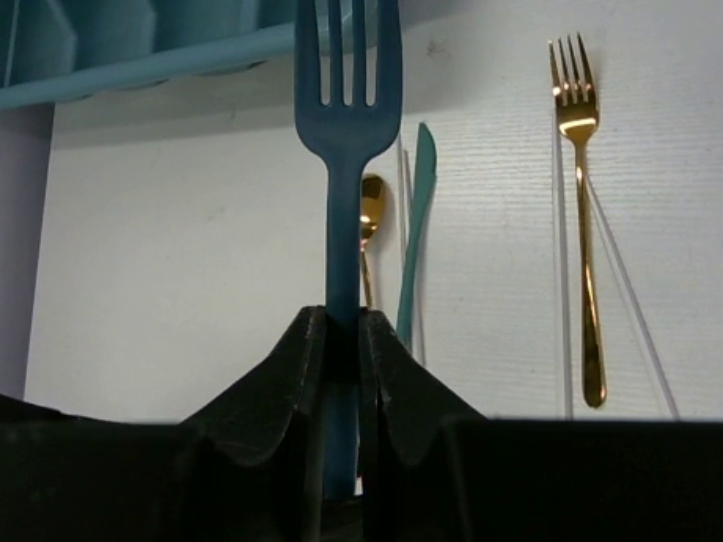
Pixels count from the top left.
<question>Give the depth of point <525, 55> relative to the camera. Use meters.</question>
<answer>About 0.384 m.</answer>
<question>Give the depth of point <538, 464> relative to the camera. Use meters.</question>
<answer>About 0.033 m.</answer>
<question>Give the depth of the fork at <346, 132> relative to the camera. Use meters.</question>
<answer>About 0.129 m.</answer>
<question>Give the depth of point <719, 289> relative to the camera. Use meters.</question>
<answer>About 0.321 m.</answer>
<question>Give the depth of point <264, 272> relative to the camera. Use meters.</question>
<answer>About 0.488 m.</answer>
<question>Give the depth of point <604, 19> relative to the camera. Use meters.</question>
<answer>About 0.359 m.</answer>
